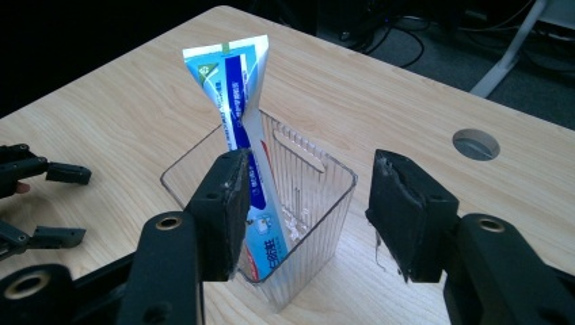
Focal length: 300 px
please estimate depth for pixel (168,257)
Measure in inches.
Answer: 2.3
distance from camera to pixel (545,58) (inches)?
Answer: 57.6
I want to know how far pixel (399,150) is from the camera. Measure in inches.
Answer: 13.4
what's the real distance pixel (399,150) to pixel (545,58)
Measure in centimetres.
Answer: 170.1
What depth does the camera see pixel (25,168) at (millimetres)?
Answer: 294
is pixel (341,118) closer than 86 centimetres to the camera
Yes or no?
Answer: Yes.
